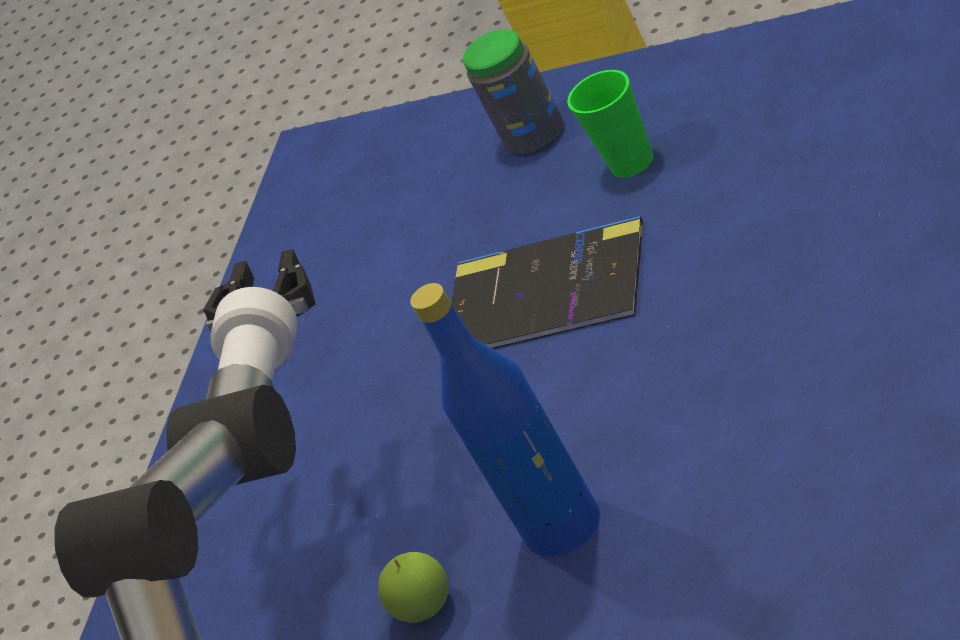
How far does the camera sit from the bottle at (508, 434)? 1.82 metres
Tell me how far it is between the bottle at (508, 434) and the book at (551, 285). 0.40 metres
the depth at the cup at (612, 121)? 2.23 metres
